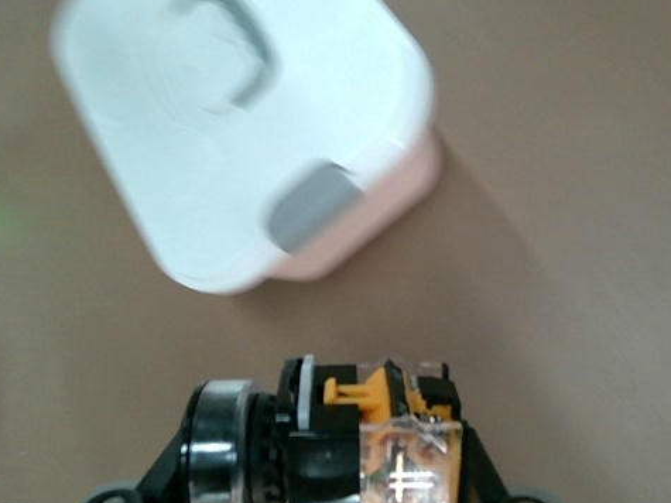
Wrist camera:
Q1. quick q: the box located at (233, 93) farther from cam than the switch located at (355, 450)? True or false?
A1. true

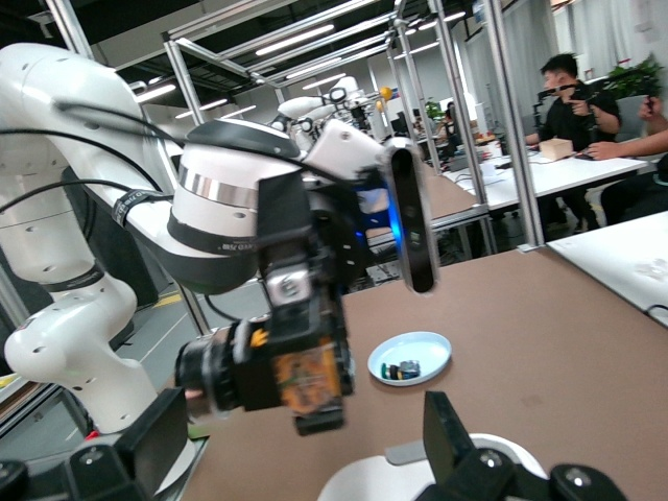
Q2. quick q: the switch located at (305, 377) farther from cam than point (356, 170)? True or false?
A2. false

